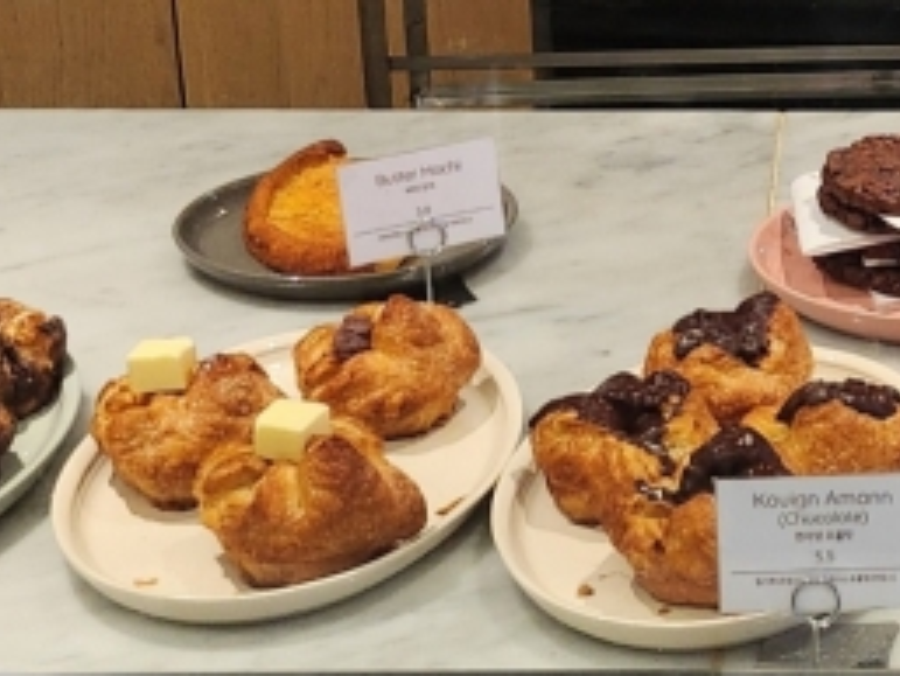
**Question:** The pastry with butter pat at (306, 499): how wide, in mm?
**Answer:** 91 mm

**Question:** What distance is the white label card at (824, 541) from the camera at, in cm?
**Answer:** 135.9 cm

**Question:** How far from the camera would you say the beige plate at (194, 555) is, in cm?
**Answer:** 154.0 cm

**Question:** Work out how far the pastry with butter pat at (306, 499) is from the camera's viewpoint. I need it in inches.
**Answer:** 58.0 in

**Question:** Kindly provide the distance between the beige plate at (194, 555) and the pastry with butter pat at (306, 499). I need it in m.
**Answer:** 0.083 m

